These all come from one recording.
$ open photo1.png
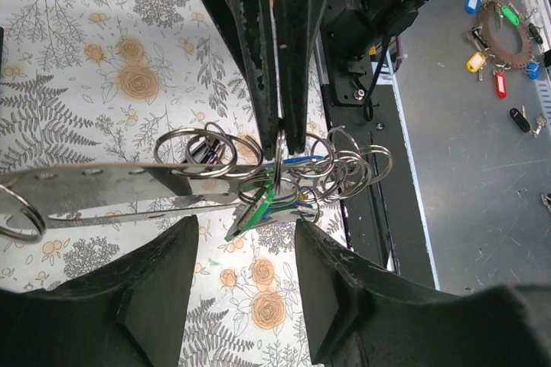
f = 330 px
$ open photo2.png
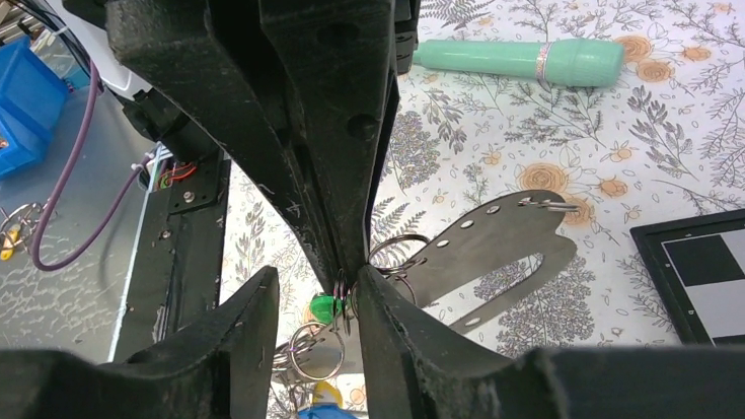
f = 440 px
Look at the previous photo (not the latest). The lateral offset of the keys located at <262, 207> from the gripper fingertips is 0.7 cm right.
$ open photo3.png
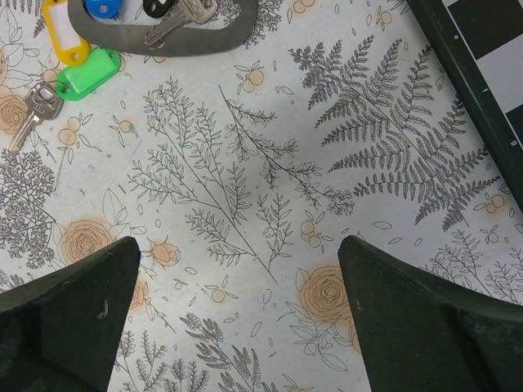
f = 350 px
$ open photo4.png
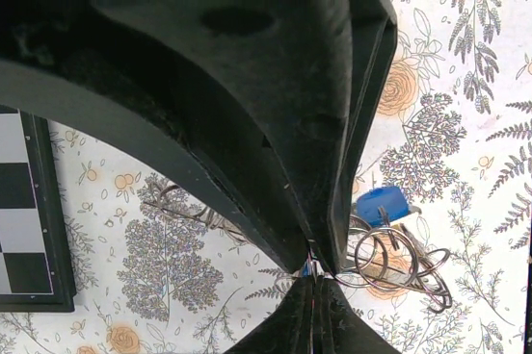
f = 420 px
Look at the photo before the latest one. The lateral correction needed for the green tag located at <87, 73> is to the left.
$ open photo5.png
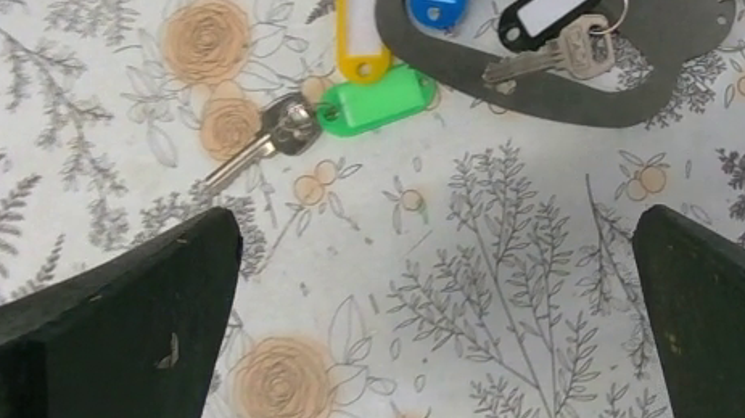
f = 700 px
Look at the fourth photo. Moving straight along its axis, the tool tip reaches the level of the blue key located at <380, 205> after 14.5 cm.
